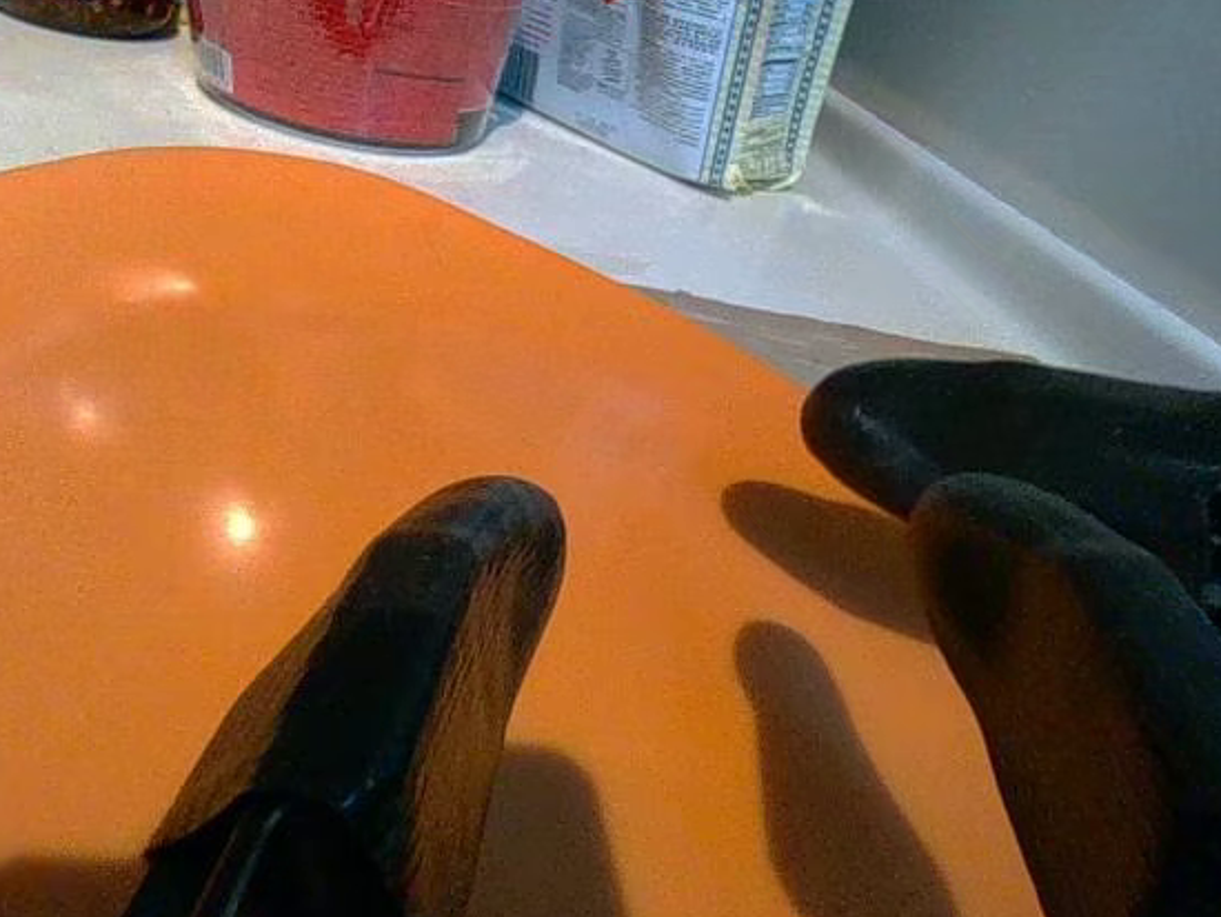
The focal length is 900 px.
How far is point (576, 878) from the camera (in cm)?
10.1
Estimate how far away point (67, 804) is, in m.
0.093
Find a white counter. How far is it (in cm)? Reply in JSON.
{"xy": [931, 256], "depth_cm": 37.0}
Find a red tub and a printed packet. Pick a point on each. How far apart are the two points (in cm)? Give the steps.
Red tub: at (351, 9), depth ≈ 28.0 cm
Printed packet: at (698, 32), depth ≈ 33.8 cm
Gap in the image plane ≈ 11.1 cm
Depth gap = 33.8 − 28.0 = 5.8 cm
Straight-line distance = √(gap in the image plane² + depth gap²) = √(11.1² + 5.8²) = 12.5 cm
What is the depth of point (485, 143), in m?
0.351
